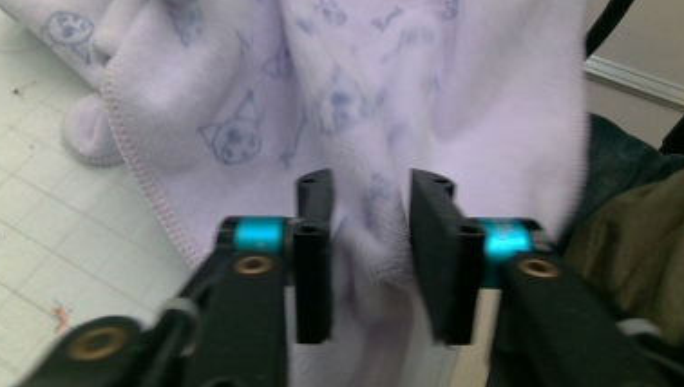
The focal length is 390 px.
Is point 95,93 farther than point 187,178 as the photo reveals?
Yes

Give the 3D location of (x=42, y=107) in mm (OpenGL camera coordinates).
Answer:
(-160, 46, -204)

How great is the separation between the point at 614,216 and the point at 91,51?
0.348m

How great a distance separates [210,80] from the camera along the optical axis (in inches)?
5.25

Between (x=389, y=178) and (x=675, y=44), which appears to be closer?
(x=389, y=178)

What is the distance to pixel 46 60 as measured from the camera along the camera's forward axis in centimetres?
22.1

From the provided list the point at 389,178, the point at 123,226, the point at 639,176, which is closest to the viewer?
the point at 389,178

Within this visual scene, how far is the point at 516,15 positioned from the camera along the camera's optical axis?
163 millimetres

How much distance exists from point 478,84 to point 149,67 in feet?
0.421

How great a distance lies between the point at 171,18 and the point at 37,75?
137 mm

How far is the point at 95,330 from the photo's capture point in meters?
0.055

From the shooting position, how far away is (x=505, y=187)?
14.5 centimetres

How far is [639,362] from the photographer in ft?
0.165

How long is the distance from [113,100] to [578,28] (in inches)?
7.39

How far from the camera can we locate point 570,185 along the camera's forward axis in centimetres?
15.1

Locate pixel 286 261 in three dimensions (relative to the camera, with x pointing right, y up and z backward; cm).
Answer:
(-1.1, -1.3, -7.8)

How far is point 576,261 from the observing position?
282 millimetres

